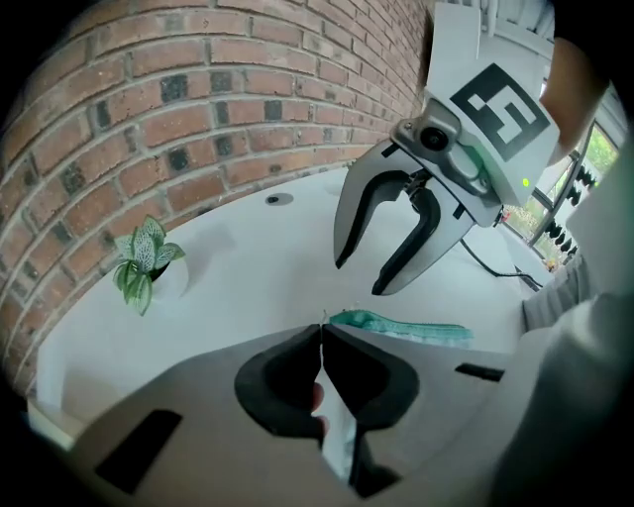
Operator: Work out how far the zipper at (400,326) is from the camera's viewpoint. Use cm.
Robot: The zipper at (400,326) sits about 11.4 centimeters away.
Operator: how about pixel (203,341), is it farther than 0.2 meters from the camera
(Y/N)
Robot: N.
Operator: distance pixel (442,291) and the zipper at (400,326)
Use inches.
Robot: Looks like 4.2 inches.
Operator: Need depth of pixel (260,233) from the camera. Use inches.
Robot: 8.7 inches.
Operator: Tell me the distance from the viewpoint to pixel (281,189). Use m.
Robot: The depth is 0.330 meters.
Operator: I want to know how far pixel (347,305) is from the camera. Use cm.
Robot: Estimated at 15.0 centimeters.
